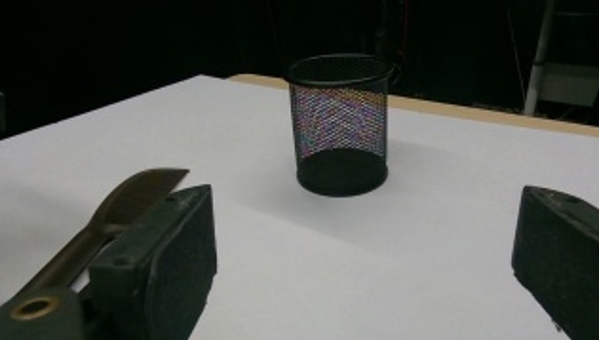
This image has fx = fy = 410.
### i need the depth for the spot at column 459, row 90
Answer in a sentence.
The camera sees the spot at column 459, row 90 at a depth of 73.6 inches.

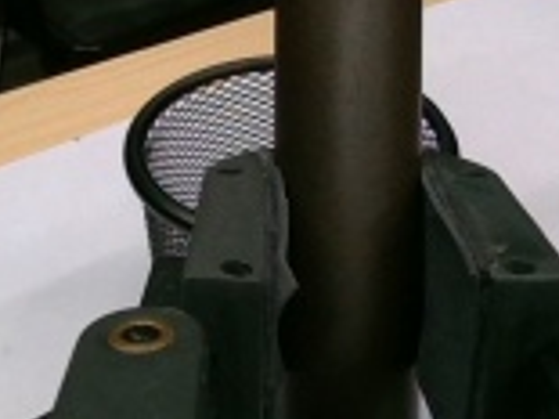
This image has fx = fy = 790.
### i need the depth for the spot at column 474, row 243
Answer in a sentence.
The camera sees the spot at column 474, row 243 at a depth of 3.1 inches.

